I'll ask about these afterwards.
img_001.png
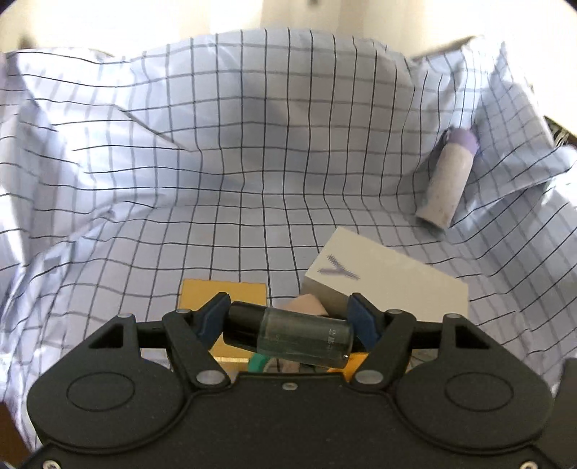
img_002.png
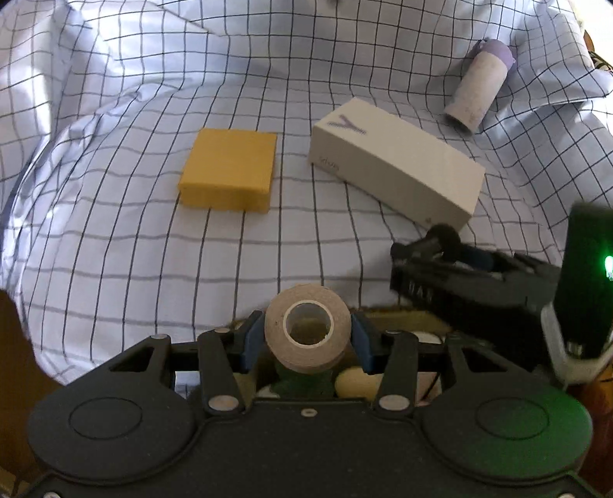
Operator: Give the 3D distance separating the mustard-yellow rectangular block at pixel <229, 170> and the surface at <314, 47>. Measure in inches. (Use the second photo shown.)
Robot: 11.1 inches.
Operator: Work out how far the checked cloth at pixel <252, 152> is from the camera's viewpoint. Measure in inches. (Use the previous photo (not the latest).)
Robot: 15.2 inches.
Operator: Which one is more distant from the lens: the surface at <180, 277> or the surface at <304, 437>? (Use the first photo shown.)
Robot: The surface at <180, 277>.
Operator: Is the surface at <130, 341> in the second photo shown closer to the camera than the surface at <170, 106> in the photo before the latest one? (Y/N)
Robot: Y.
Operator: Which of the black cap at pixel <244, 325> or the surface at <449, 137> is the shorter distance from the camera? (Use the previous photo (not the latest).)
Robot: The black cap at pixel <244, 325>.
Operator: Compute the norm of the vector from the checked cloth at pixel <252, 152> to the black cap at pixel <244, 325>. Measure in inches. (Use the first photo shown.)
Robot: 12.4 inches.
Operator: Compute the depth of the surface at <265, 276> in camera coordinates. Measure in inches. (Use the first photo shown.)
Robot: 12.1 inches.
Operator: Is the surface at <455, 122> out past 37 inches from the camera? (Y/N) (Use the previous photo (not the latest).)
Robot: N.
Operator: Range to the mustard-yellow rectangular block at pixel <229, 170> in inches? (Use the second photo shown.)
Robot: 9.7 inches.
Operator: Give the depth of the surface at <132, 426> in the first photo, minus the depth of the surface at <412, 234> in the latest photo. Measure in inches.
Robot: -8.9 inches.
